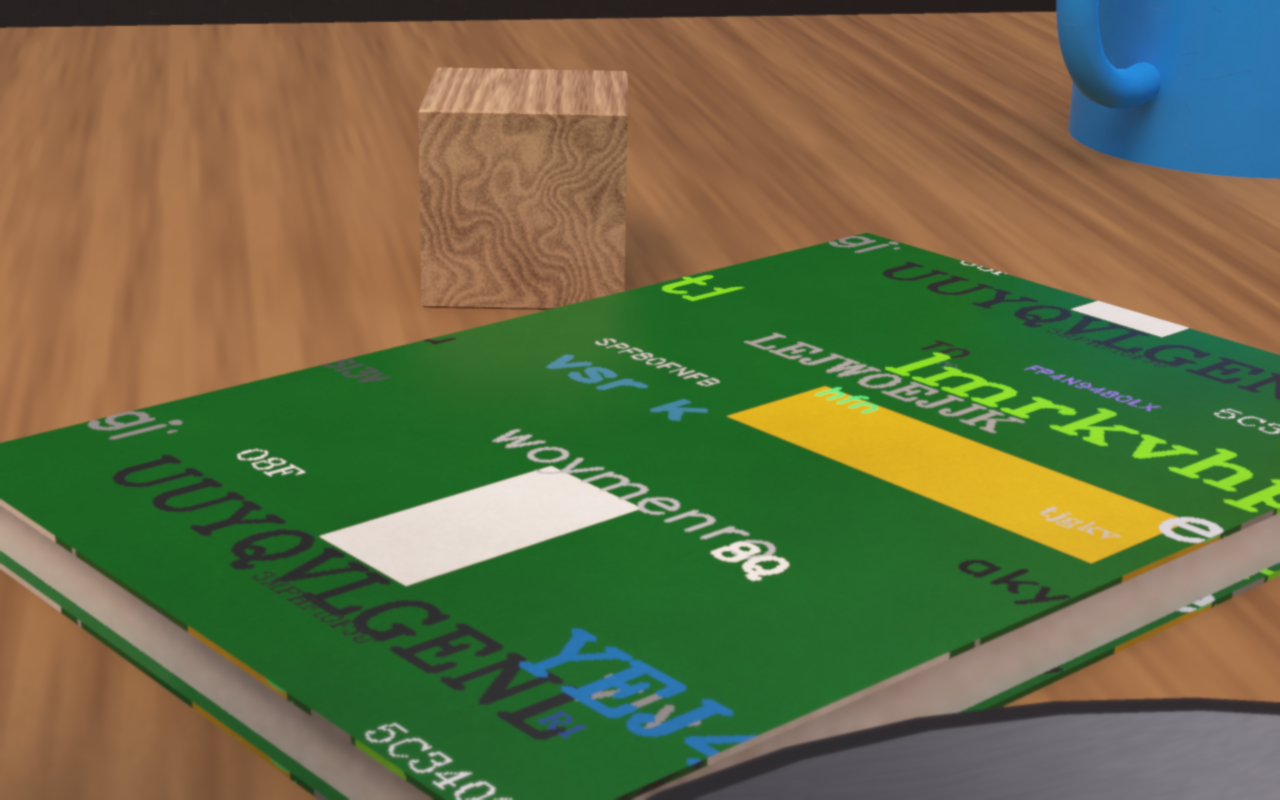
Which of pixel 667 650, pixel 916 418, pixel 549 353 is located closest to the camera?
pixel 667 650

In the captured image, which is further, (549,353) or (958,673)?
(549,353)

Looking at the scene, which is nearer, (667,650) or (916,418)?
(667,650)

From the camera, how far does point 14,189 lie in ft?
1.66

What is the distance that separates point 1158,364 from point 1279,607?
0.07 meters

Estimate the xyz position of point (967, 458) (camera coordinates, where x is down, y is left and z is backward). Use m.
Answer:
(0.009, -0.050, -0.326)

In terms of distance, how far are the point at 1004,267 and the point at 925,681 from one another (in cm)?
21.2

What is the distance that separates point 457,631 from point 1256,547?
0.12m

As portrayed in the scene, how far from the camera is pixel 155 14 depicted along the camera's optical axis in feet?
9.71

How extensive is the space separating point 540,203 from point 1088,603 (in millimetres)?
169

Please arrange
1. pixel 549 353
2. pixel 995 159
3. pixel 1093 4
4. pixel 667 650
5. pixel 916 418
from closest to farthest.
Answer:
pixel 667 650 < pixel 916 418 < pixel 549 353 < pixel 1093 4 < pixel 995 159

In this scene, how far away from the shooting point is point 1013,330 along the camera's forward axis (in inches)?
15.15

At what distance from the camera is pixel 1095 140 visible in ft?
1.86

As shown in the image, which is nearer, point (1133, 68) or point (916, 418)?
point (916, 418)

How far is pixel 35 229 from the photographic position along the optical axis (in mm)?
475

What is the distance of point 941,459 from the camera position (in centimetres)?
32.5

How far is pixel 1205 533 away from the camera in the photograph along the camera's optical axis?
0.987 ft

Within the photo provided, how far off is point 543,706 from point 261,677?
3.5 centimetres

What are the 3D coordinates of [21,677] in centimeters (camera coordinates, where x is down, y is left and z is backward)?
(3.6, 8.1, -27.8)

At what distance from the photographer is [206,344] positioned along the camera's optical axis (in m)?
0.40

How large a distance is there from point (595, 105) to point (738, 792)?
9.18 inches

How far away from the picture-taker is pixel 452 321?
1.379ft

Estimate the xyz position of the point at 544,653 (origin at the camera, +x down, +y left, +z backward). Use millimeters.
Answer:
(31, 12, -262)
